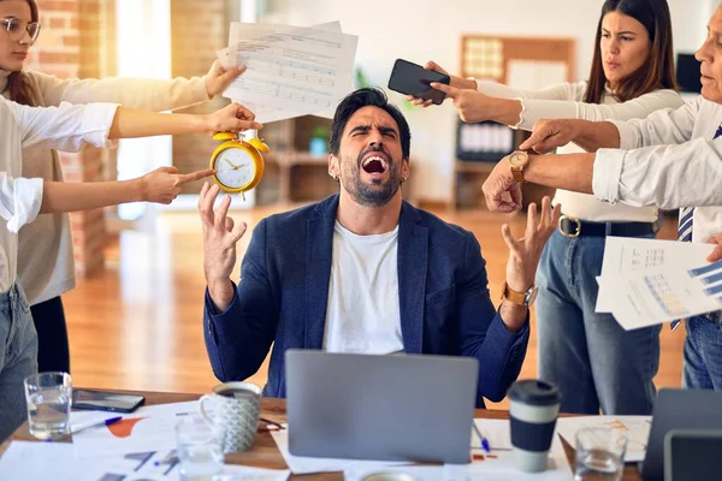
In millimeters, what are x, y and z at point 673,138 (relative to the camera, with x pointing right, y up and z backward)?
(783, 255, -2281)

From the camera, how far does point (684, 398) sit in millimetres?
1433

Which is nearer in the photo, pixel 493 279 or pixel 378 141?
pixel 378 141

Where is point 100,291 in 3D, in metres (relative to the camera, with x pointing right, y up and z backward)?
(-1.46, -0.29, -5.09)

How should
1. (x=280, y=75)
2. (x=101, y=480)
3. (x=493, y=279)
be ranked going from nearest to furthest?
(x=101, y=480), (x=280, y=75), (x=493, y=279)

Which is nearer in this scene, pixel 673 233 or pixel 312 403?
pixel 312 403

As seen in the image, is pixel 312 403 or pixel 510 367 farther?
pixel 510 367

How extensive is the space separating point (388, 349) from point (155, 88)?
115cm

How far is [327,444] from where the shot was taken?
5.07 feet

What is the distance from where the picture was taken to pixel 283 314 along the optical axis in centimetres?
214

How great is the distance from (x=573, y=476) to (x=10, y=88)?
182 cm

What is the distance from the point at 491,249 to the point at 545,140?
13.8 ft

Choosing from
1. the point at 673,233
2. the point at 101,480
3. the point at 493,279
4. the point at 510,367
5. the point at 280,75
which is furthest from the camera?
the point at 673,233

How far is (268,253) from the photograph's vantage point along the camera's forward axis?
7.14 feet

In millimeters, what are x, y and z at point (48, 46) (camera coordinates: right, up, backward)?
(-1750, 1089, -5098)

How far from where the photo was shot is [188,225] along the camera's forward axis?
6965 millimetres

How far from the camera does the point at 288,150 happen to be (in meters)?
7.82

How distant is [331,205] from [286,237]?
0.47 feet

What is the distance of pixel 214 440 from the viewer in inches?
58.2

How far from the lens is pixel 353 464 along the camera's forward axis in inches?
60.5

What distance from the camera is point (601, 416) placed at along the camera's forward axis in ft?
5.80

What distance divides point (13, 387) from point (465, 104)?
1320 mm

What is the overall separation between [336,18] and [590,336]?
214 inches
